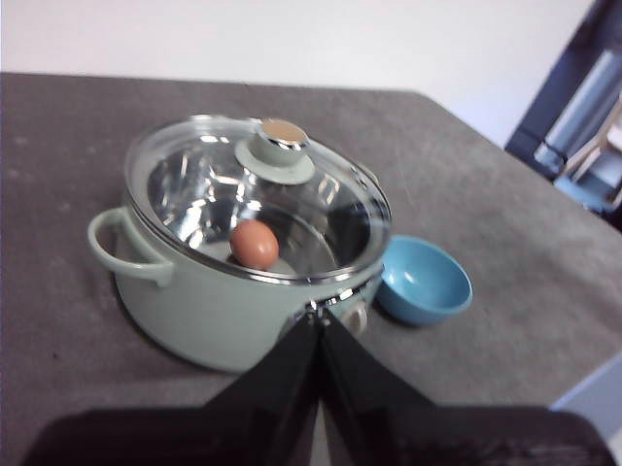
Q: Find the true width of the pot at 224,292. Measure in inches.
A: roughly 8.5 inches
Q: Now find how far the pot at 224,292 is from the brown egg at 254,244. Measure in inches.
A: roughly 4.1 inches
